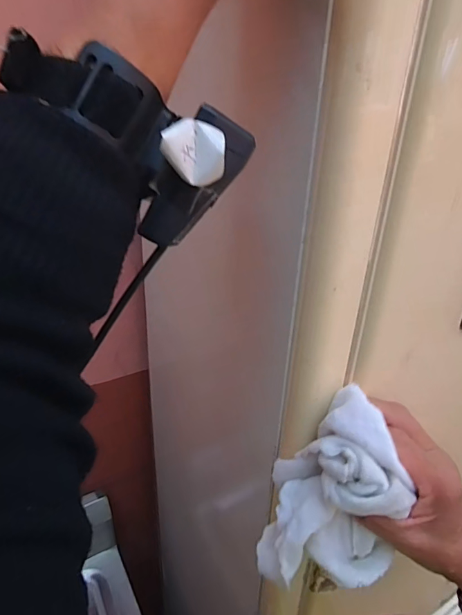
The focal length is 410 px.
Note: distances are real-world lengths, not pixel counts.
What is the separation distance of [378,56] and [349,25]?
0.065 feet

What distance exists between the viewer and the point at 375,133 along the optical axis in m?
0.21

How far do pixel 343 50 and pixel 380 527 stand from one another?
0.921 ft

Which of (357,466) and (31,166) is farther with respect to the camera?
(357,466)

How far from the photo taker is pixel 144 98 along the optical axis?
0.18 meters

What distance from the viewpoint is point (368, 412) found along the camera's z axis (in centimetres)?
26.5

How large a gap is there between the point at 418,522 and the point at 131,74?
29.8 cm

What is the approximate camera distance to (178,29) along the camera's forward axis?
181 mm

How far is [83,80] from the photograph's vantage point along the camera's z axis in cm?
16.5

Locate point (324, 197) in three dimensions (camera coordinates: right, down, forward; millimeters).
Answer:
(52, -61, 229)

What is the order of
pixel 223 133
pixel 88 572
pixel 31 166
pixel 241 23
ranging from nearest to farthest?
1. pixel 31 166
2. pixel 223 133
3. pixel 241 23
4. pixel 88 572

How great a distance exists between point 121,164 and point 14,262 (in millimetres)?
61

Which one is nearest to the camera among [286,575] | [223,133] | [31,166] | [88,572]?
[31,166]

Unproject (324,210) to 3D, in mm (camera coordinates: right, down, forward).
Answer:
(52, -55, 232)

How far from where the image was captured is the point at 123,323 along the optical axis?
0.61m

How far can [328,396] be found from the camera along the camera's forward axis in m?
0.29

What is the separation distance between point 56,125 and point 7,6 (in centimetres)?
38.1

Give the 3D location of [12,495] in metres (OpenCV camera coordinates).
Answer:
(-0.093, 0.080, 0.176)

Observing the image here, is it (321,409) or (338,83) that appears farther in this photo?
(321,409)

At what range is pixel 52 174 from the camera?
16.3cm

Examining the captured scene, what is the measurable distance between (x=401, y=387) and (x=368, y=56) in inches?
8.77

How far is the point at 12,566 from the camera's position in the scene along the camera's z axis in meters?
0.17

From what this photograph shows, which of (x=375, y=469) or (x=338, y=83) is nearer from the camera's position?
(x=338, y=83)
